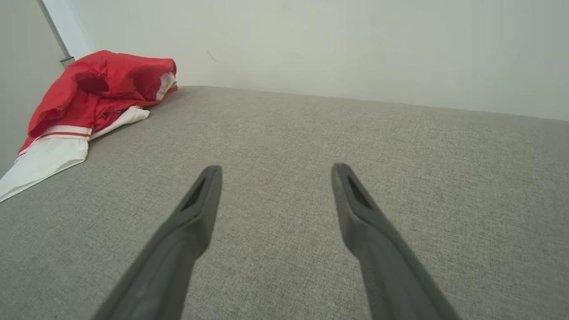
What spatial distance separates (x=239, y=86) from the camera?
67.2cm

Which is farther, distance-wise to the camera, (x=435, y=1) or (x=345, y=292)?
(x=435, y=1)

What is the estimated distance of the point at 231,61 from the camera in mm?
645

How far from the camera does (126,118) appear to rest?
40.1 centimetres

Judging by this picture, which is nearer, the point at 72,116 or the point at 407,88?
the point at 72,116

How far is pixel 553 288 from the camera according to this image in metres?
0.150

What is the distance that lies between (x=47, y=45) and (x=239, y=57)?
0.686 m

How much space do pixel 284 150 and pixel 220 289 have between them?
14.6 centimetres

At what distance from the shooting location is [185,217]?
0.269ft

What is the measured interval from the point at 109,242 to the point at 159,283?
0.211m

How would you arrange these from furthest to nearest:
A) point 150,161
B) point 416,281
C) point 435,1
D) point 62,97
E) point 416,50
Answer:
1. point 416,50
2. point 435,1
3. point 62,97
4. point 150,161
5. point 416,281

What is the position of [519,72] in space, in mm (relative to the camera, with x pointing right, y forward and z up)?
(353, 394, 131)

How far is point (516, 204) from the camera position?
0.196 m

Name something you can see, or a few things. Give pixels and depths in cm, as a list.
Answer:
- garment (94, 88): 39.1 cm

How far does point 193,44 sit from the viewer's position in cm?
67.5

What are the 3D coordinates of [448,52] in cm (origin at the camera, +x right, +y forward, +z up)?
(26.3, 42.6, 17.3)

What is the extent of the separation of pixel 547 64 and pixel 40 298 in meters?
0.636

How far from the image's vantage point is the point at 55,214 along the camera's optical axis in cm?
27.7
